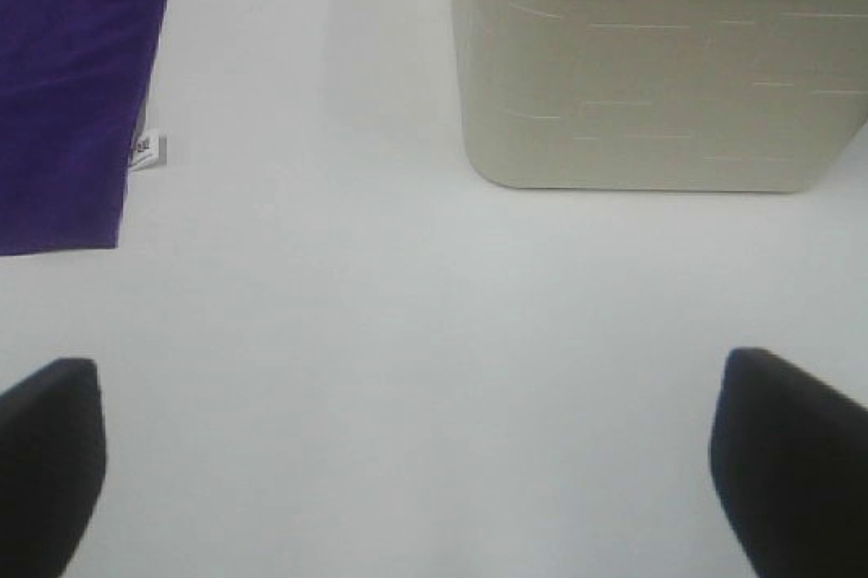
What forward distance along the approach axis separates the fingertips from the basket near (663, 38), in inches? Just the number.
10.2
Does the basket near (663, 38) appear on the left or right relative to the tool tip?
right
